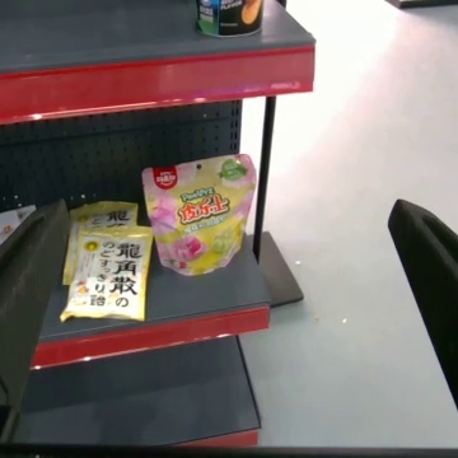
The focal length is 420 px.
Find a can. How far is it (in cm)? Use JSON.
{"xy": [230, 18], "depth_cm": 38.0}
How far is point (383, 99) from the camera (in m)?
2.138
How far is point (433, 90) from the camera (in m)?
2.202
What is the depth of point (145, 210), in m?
0.852
